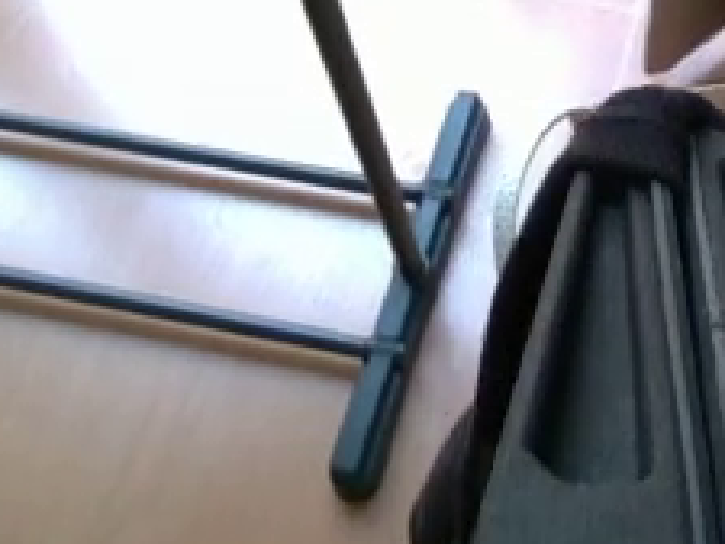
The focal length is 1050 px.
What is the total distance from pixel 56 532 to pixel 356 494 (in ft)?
0.84

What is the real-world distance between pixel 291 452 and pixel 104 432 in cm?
17.0

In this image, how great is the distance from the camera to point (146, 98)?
1.18 m

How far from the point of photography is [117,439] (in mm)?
1005

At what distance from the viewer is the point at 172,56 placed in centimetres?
119.5

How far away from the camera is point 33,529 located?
3.221 ft

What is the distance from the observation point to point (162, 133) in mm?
1151

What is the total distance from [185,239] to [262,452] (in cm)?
23.9

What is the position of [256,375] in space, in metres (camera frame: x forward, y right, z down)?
(1.006, -0.092, 0.093)

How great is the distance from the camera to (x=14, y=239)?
3.691 feet

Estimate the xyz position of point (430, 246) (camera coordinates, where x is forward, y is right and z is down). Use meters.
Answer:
(0.995, 0.065, -0.024)

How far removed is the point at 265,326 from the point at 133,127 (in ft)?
0.97

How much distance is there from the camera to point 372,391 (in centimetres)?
94.4

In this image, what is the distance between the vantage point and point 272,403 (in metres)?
0.99

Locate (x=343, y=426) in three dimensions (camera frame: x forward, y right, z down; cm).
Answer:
(93.6, -1.3, 13.2)

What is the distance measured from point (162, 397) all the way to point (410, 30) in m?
0.46

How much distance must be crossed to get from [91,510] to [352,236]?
0.33 meters

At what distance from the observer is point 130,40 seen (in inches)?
47.92
